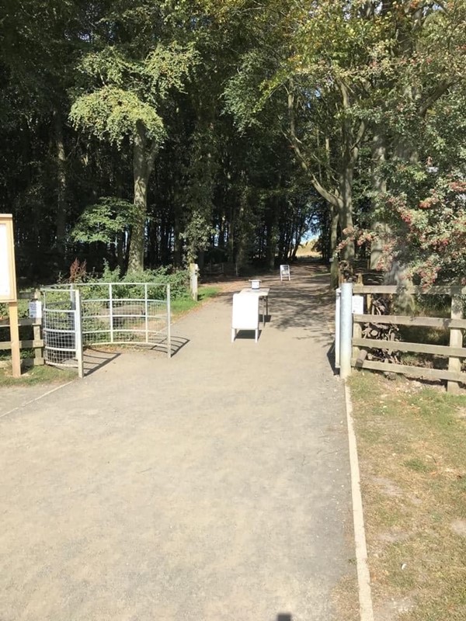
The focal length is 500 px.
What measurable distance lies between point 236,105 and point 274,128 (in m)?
3.45

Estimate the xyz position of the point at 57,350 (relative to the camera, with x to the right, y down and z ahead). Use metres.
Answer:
(-2.98, 0.68, 8.48)

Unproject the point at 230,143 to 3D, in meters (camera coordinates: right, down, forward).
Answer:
(-0.17, -10.18, 30.34)

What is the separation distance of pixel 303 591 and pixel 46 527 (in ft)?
6.38

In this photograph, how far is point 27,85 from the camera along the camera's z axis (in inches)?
715

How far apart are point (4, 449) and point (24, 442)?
8.8 inches

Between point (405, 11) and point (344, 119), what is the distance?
5.69 m

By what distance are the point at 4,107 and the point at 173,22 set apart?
301 inches

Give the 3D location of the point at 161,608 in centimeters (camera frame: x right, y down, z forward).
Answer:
(-42, 173, 289)

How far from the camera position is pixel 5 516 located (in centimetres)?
386

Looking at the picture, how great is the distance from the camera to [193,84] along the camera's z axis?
69.6 ft

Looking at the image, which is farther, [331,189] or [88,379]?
[331,189]

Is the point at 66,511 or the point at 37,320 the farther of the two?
the point at 37,320

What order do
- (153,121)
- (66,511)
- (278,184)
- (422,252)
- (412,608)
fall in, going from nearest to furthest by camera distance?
(412,608) < (66,511) < (422,252) < (153,121) < (278,184)

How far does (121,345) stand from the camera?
10125 mm

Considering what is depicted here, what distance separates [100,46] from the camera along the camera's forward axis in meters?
17.6

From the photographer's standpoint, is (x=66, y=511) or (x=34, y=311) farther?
(x=34, y=311)

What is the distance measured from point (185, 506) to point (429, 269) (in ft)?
15.1

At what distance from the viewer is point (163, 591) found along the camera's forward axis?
9.95 ft

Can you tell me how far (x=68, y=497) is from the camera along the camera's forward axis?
13.6 ft

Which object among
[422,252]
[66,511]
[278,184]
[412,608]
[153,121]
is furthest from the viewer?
[278,184]

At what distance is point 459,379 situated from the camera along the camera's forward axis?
6590 mm

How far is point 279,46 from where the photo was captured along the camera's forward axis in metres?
15.5
